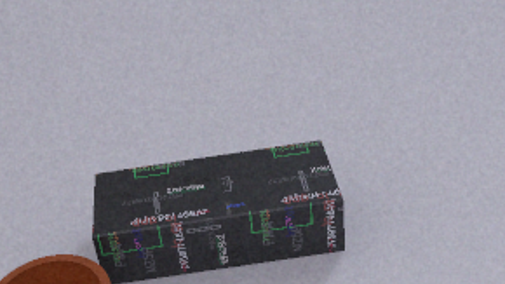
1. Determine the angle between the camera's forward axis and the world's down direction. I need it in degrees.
55
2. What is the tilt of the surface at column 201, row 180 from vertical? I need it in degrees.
90
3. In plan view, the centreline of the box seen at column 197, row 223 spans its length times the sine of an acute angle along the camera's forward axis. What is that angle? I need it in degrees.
8
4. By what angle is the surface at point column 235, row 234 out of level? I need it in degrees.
90
